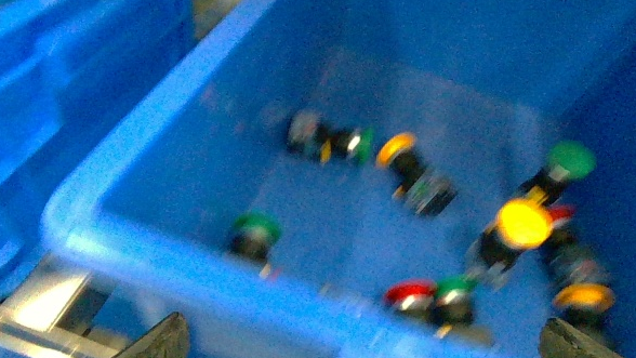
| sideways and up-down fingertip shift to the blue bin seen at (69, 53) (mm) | 161 left, 35 up |
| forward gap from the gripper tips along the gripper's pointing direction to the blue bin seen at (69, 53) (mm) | 202 |
